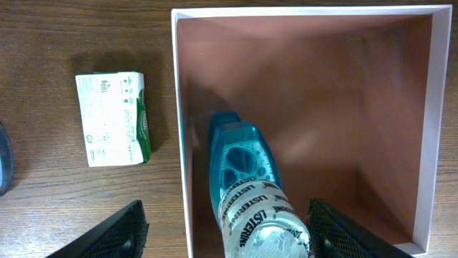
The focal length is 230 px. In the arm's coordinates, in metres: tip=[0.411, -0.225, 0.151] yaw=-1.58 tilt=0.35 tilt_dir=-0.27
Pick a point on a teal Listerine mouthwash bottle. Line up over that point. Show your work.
Teal Listerine mouthwash bottle: pixel (265, 232)
Spot straight below the gripper: (227, 211)
Error right in the picture ≈ 0.011 m
Error up in the picture ≈ 0.001 m
Picture right, in the arm's axes = (cos(yaw), sin(yaw)) = (cos(-1.58), sin(-1.58)) = (-0.009, -1.000)
Picture up, in the arm's axes = (-sin(yaw), cos(yaw)) = (1.000, -0.009)
Move = error right × picture right + error up × picture up = 0.011 × (-0.009, -1.000) + 0.001 × (1.000, -0.009) = (0.001, -0.011) m
Goal = tip + move = (0.411, -0.225) + (0.001, -0.011) = (0.412, -0.236) m
Length of the move = √(0.001² + (-0.011)²) = 0.011 m
Lined up already (within 0.02 m)? 0.011 < 0.02, so yes
